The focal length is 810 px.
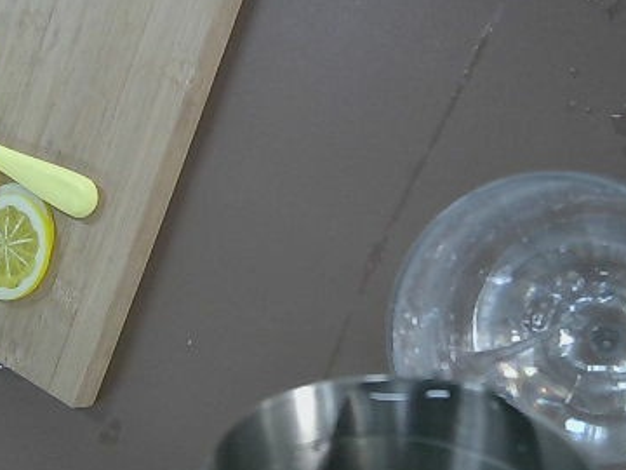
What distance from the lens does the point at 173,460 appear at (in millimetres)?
413

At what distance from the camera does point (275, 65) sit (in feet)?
1.353

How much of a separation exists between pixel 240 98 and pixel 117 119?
2.69 inches

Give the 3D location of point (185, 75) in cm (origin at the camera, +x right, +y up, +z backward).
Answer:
(-6.5, 8.1, -41.6)

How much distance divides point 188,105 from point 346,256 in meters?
0.116

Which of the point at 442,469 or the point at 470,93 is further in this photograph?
the point at 470,93

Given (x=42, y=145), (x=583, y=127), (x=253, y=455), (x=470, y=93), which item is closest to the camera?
(x=253, y=455)

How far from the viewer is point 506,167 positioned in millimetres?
355

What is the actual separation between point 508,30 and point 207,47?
0.150 m

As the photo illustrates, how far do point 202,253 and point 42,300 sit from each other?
96 millimetres

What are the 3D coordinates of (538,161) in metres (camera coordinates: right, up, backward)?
(0.097, 0.032, -0.350)

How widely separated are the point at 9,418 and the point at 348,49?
28.3 cm

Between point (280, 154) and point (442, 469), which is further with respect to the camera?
point (280, 154)

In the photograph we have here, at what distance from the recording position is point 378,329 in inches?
14.68

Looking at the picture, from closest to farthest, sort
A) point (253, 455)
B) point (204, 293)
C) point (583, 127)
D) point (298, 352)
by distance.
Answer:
point (253, 455) < point (583, 127) < point (298, 352) < point (204, 293)

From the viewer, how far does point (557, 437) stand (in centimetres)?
18.6

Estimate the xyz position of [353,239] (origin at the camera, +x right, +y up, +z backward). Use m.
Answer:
(0.019, -0.002, -0.383)

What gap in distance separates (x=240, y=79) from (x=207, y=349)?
14.0cm

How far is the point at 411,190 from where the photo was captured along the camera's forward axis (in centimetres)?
37.3

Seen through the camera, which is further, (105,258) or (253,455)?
(105,258)

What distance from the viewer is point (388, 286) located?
1.223ft

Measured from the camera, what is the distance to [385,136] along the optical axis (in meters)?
0.382

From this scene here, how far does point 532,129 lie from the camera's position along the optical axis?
0.352 metres
